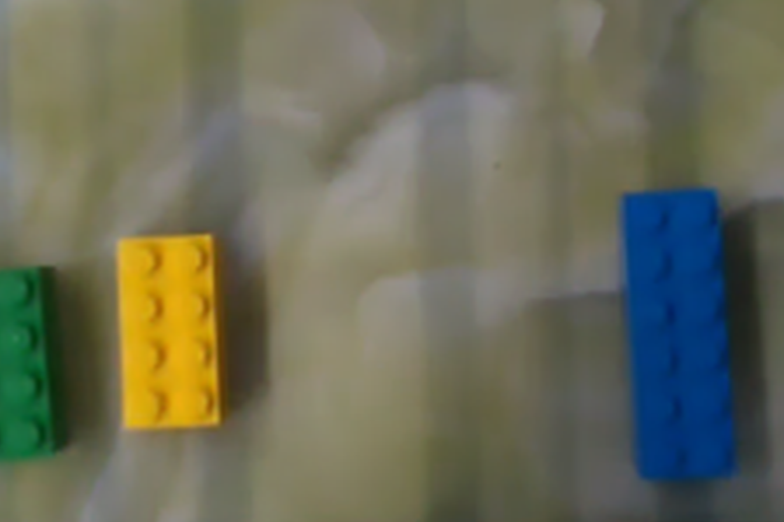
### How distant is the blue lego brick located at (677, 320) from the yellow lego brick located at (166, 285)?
0.086 m.

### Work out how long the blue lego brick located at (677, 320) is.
0.047 m.

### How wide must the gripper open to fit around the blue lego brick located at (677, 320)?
0.016 m.

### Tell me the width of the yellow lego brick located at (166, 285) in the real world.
0.015 m.

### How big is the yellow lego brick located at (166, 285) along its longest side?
0.032 m.

